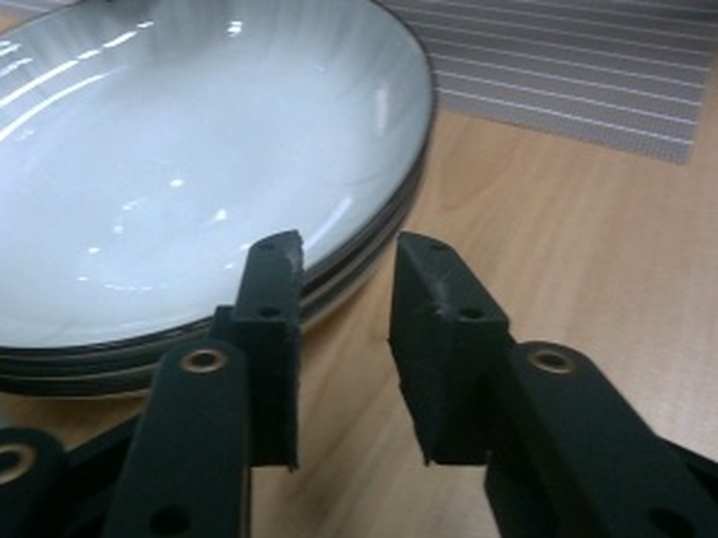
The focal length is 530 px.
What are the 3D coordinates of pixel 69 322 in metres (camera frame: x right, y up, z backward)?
(-0.086, -0.016, -0.147)

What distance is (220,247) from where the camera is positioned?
168 mm

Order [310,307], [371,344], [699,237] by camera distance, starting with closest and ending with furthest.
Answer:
[310,307] → [371,344] → [699,237]

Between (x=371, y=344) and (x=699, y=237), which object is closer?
(x=371, y=344)

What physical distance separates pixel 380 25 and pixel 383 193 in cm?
6.9

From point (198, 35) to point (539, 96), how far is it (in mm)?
146

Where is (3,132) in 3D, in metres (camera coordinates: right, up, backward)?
(-0.139, 0.053, -0.190)

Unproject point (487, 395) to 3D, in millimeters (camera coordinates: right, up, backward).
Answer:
(19, -18, -80)

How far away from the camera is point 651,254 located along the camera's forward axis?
173 mm

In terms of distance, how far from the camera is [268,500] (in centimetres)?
12.8

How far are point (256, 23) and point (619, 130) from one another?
15.0cm

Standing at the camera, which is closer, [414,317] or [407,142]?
[414,317]

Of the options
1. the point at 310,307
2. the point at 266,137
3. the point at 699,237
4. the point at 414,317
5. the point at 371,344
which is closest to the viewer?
the point at 414,317

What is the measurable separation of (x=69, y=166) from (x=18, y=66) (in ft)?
0.17

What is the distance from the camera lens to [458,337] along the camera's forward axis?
7.7 cm

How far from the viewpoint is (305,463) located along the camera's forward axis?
0.13m

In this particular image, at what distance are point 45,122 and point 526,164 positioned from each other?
19.0cm

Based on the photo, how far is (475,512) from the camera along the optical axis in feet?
0.41

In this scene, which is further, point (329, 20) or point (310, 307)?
point (329, 20)

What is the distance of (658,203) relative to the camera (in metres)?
0.19

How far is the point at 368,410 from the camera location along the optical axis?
14.2 cm

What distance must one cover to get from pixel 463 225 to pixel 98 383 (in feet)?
0.41

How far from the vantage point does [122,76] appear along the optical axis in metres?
0.22
